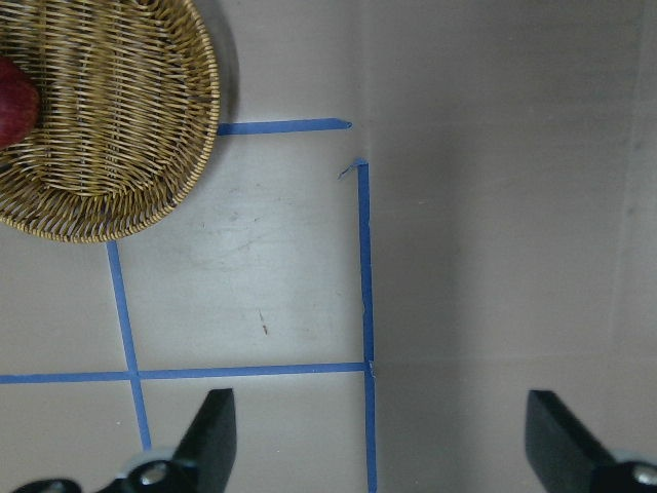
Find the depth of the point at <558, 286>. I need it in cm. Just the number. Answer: 45
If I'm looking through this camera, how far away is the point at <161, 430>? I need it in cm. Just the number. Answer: 49
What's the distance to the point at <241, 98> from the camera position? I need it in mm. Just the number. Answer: 411
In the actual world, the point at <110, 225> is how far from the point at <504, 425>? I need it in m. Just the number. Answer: 0.43
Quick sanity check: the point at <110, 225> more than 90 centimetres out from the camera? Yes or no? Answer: no
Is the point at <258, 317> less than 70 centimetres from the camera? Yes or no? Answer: yes
